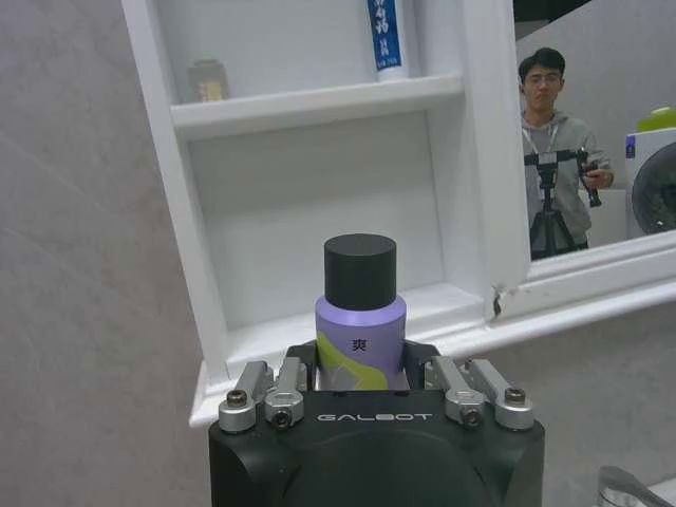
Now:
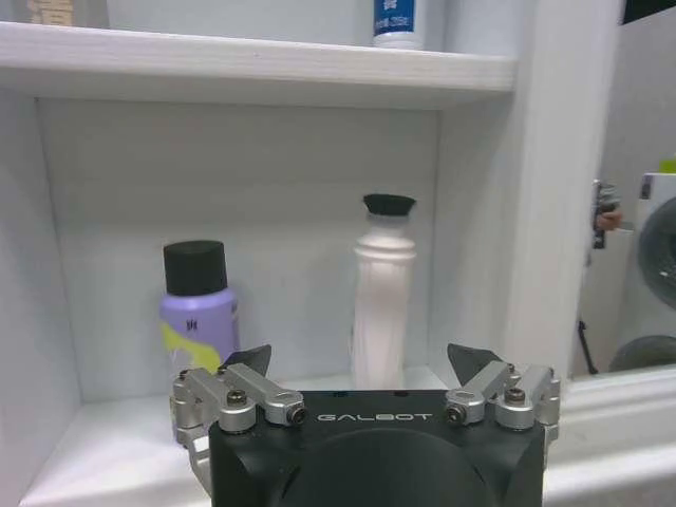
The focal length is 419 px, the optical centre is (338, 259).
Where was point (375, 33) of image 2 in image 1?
[378, 70]
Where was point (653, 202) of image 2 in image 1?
[638, 160]
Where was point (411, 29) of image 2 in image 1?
[399, 64]
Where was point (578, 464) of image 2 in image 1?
[547, 312]
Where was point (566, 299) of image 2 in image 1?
[516, 205]
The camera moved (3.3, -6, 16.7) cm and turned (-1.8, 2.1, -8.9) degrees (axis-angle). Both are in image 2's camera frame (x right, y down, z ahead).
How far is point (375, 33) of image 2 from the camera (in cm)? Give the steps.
In image 1: (378, 70)
Lens distortion: small
Without the rotation = (378, 70) rotated by (1.8, -2.1, 8.9) degrees = (393, 62)
Shift in y = 62 - 33 = 29 px
Pixels from centre = 62 - 259 = -197 px
Depth = (focal length * move down - pixels from centre * move ahead) / shift = (419 * (-6) - (-197) * 16.7) / 29 = (-2514 - (-3289.9)) / 29 = 775.9 / 29 = 26.8 cm
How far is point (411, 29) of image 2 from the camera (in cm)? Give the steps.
In image 1: (399, 64)
Lens distortion: small
Without the rotation = (399, 64) rotated by (1.8, -2.1, 8.9) degrees = (415, 60)
Shift in y = 60 - 29 = 31 px
Pixels from centre = 60 - 259 = -199 px
Depth = (focal length * move down - pixels from centre * move ahead) / shift = (419 * (-6) - (-199) * 16.7) / 31 = (-2514 - (-3323.3)) / 31 = 809.3 / 31 = 26.1 cm
